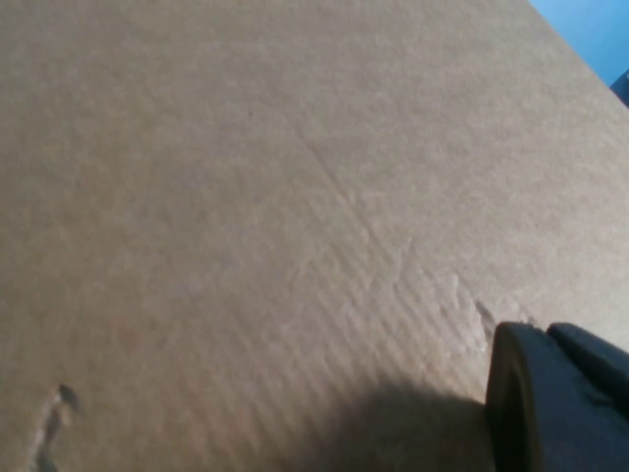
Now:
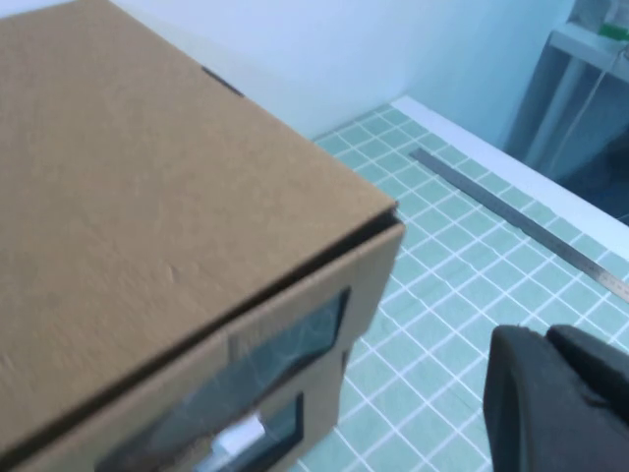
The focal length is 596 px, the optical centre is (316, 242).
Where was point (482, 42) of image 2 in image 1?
[581, 46]
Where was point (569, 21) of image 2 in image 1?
out of view
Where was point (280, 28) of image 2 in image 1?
out of view
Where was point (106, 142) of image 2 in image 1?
out of view
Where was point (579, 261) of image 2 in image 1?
out of view
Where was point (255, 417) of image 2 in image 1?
out of view
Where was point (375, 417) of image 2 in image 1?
out of view
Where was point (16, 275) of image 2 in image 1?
[89, 206]
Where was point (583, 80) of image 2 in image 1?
out of view
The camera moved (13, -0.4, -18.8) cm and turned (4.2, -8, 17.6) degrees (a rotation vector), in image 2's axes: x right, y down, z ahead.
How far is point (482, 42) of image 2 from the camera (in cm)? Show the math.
In image 1: (581, 46)
Lens distortion: small
With the camera's turn undone = (581, 46) rotated by (-4.2, 8, -17.6) degrees = (607, -5)
Parallax in x = 607 - 482 = 125 px
Pixels from centre = 607 - 316 = 291 px
Depth = (focal length * move right - pixels from centre * move ahead) / parallax = (596 * 13 - 291 * (-18.8)) / 125 = (7748 - (-5470.8)) / 125 = 13218.8 / 125 = 105.8 cm
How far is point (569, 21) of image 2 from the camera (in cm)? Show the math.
In image 1: out of view, so can't triangulate
Depth by eye: about 123.3 cm
